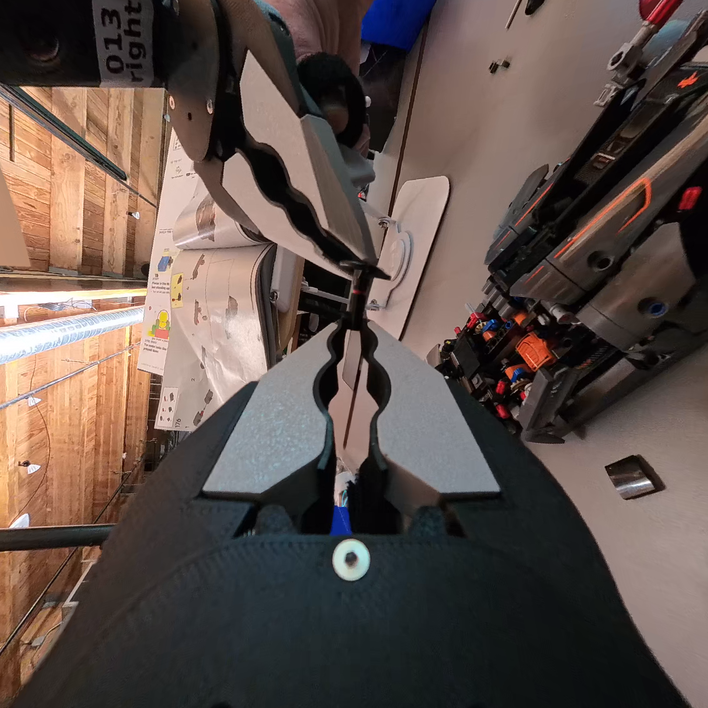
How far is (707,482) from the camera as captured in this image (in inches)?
5.00

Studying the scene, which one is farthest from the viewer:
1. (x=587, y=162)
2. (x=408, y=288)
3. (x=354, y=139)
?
(x=408, y=288)

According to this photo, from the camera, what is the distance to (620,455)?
0.518 ft

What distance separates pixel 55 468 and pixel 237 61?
582.2 cm

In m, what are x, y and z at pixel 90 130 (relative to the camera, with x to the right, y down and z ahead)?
(-3.403, -2.893, 3.842)

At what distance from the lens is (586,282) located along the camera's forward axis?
0.13 metres

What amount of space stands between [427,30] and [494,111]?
325mm

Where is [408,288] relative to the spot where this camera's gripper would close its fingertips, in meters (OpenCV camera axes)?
(0.075, -0.074, 0.255)

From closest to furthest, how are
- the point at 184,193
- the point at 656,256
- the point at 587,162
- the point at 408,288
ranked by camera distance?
the point at 656,256 < the point at 587,162 < the point at 408,288 < the point at 184,193

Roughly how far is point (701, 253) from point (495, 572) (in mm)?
167

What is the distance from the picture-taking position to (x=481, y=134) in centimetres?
30.6

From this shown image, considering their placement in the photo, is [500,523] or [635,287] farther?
[635,287]

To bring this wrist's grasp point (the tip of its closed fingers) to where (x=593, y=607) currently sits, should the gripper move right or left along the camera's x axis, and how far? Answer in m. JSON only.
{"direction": "right", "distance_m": 0.038}

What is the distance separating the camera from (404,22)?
481 millimetres

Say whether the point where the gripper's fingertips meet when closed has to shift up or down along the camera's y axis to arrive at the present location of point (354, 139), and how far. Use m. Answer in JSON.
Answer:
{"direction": "up", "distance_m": 0.100}

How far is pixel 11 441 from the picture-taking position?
9.499 feet

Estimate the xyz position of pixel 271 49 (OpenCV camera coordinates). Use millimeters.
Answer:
(-33, -121, 118)

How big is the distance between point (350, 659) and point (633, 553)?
185mm

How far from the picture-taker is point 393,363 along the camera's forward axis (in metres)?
0.10

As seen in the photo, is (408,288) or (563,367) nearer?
(563,367)

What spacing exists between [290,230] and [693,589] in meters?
0.24

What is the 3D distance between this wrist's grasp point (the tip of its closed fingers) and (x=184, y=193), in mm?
472

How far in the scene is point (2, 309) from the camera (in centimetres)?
251.8

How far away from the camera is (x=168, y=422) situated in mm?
407

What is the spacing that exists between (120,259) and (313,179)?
620.9 cm

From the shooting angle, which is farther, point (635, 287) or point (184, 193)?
point (184, 193)

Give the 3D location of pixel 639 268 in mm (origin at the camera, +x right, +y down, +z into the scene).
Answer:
(116, -35, 121)
